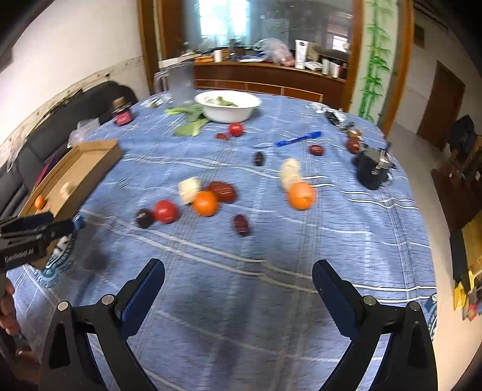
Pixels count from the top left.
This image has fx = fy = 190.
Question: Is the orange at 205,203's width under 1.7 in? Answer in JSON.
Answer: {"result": true}

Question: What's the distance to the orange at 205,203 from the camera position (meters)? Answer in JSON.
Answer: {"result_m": 0.220}

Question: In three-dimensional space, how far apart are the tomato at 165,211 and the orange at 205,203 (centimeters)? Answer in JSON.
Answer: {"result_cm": 5.1}

